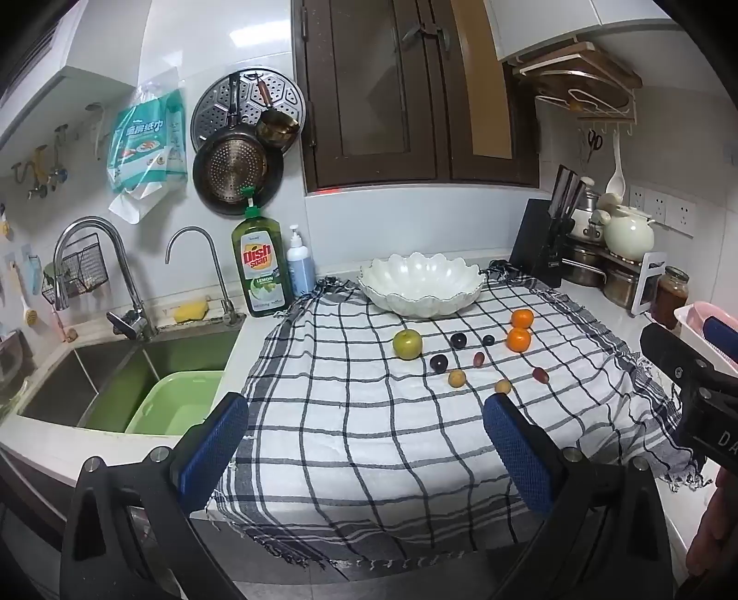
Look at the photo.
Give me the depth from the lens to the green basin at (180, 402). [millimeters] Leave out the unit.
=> 631
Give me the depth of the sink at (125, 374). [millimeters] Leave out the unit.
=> 505
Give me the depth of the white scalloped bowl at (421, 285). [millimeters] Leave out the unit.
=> 694
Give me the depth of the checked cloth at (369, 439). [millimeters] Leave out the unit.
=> 317
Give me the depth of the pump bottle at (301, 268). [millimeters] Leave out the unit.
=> 641
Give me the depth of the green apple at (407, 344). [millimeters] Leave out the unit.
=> 435
